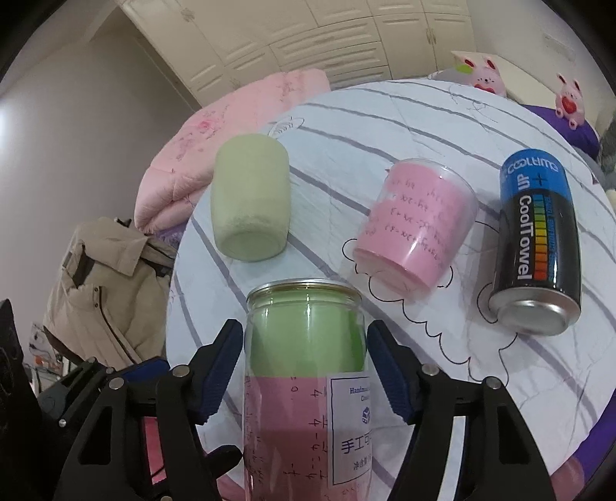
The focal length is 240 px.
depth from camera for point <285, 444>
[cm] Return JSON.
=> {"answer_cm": 7.7}
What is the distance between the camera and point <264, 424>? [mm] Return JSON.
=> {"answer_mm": 85}
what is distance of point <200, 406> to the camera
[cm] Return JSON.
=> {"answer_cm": 6.2}
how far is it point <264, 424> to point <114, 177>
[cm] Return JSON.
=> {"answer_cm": 268.5}
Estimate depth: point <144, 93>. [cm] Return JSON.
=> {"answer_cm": 184.4}
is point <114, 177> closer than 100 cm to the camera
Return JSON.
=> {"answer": false}
